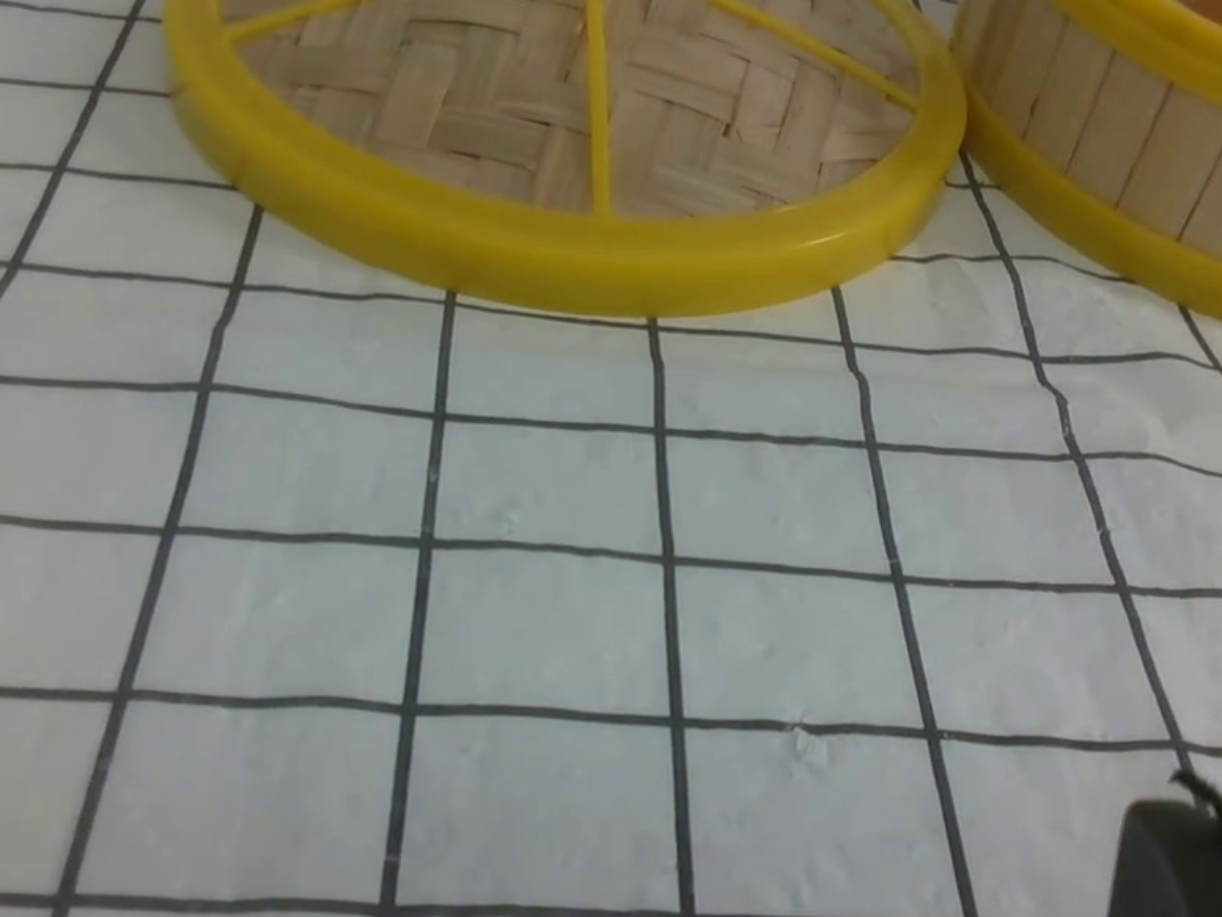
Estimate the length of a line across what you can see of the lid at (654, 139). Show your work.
True span ≈ 20.2 cm
Endpoints: (191, 139), (960, 139)
Span in pixels = 960 - 191 = 769 px
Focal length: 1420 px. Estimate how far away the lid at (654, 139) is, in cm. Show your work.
Depth = focal length × true span / span in pixels = 1420 × 20.2 / 769 = 37.3 cm
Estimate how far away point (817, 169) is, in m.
0.361
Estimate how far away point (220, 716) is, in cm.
23.8
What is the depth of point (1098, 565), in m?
0.296
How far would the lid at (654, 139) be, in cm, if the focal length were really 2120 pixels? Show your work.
Depth = focal length × true span / span in pixels = 2120 × 20.2 / 769 = 55.7 cm
